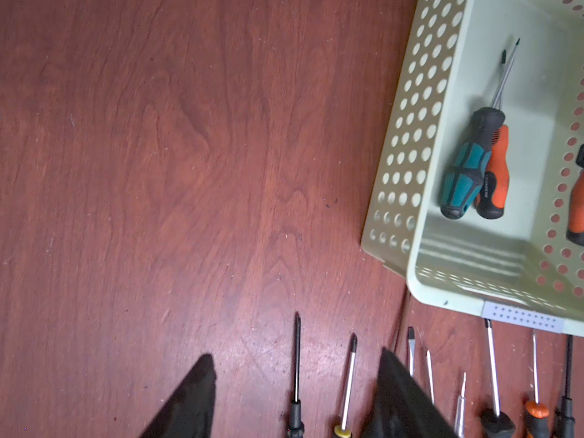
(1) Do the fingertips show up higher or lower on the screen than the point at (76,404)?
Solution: Higher.
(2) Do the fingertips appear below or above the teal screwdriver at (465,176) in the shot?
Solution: Below.
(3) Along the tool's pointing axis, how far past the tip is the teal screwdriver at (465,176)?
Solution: 17.7 cm.
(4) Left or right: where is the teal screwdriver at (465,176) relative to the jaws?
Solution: Right.
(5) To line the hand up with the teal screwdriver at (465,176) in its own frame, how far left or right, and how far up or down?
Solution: 14.2 cm to the right, then 2.5 cm down.
